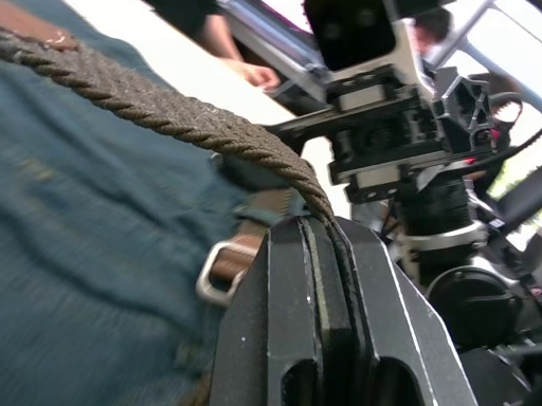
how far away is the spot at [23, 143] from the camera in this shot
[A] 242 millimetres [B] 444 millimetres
A
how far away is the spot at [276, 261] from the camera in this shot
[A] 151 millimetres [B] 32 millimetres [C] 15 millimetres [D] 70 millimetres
D
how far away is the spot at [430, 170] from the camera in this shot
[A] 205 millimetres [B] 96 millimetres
A
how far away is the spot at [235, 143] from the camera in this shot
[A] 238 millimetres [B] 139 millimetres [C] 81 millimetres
C
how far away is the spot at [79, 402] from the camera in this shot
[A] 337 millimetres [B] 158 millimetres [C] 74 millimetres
B
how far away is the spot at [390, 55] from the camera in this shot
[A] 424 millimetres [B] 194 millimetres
B
